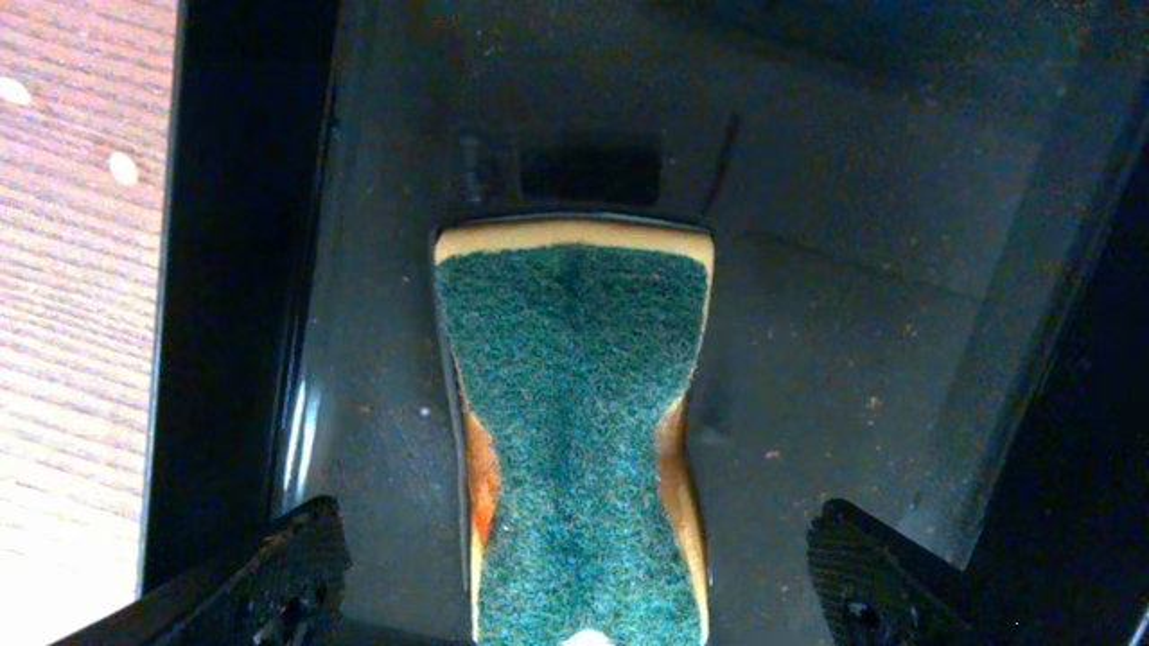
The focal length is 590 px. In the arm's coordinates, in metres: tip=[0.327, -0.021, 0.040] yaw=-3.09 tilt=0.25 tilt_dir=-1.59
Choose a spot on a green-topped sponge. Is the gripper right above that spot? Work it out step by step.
Green-topped sponge: at (575, 431)
Spot straight below the gripper: (572, 478)
Offset right in the picture ≈ 0.000 m
Offset up in the picture ≈ 0.009 m
Picture right, in the arm's axes = (cos(yaw), sin(yaw)) = (cos(-3.09), sin(-3.09)) = (-0.999, -0.052)
Picture up, in the arm's axes = (-sin(yaw), cos(yaw)) = (0.052, -0.999)
Move = offset right × picture right + offset up × picture up = 0.000 × (-0.999, -0.052) + 0.009 × (0.052, -0.999) = (0.000, -0.009) m
Target = tip + move = (0.327, -0.021) + (0.000, -0.009) = (0.327, -0.030) m
Distance to move = √(0.000² + (-0.009)²) = 0.009 m
Lined up (within 0.02 m)? 0.009 < 0.02, so yes
